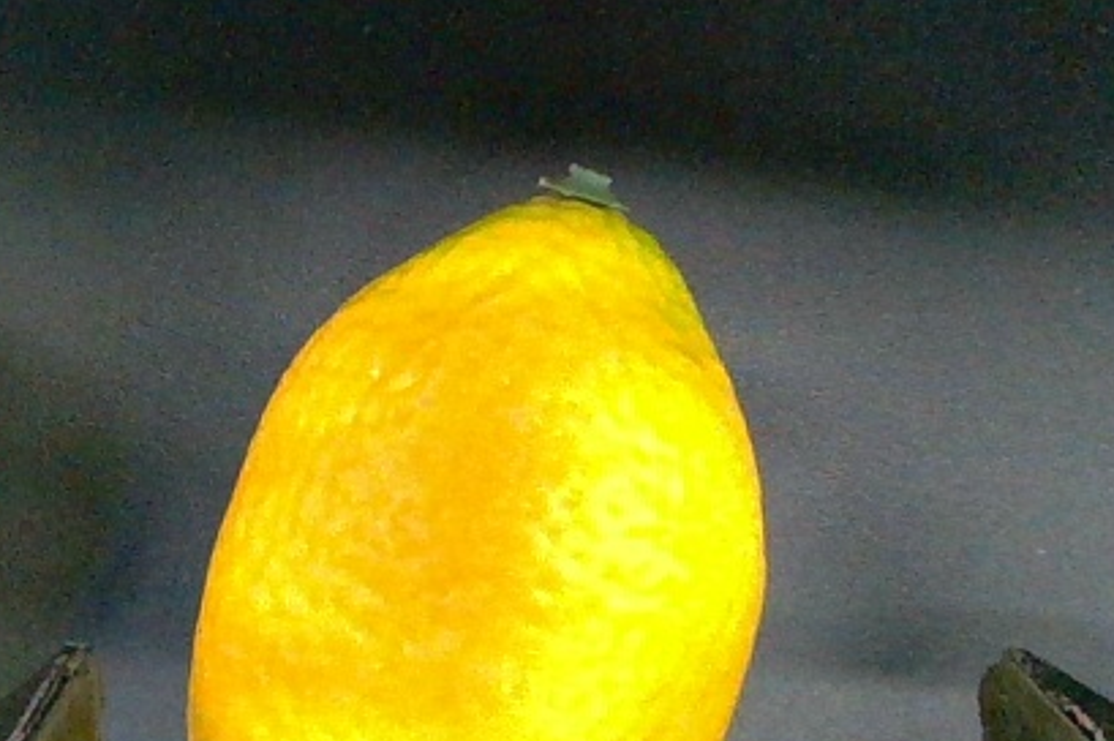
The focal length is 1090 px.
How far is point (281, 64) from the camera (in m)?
0.14
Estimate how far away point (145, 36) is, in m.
0.14
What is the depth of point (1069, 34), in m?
0.13
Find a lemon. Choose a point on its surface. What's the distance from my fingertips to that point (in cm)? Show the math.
Where the fingertips would meet: pixel (529, 689), depth ~ 10.0 cm
Lemon: pixel (478, 600), depth ~ 9.3 cm
Forward = object depth - fingertip depth = 9.3 - 10.0 = -0.7 cm
Right of the fingertips ~ -0.5 cm
Down from the fingertips ~ -0.9 cm
Straight-line distance = sqrt(forward**2 + right**2 + down**2) = sqrt((-0.7)**2 + (-0.5)**2 + (-0.9)**2) = 1.2 cm
